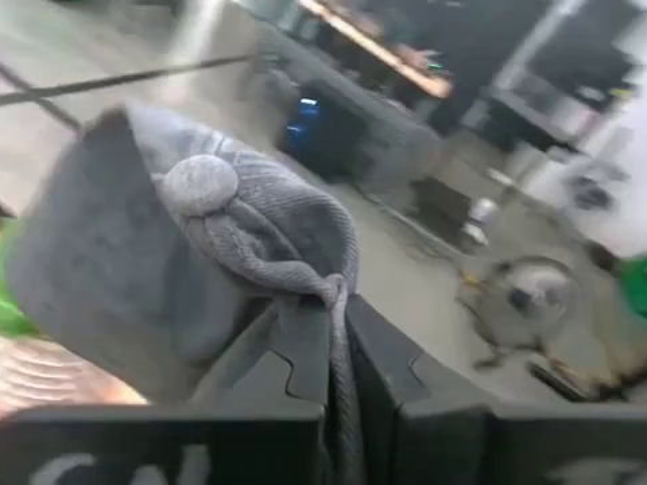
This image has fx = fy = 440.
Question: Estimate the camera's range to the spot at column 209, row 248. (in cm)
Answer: 11 cm.

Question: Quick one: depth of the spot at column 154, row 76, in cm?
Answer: 279 cm.

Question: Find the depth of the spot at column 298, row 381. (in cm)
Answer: 6 cm.

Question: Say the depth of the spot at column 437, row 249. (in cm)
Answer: 299 cm.

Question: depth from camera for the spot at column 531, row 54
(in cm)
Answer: 304 cm.

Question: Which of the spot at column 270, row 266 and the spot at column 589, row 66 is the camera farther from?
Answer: The spot at column 589, row 66.

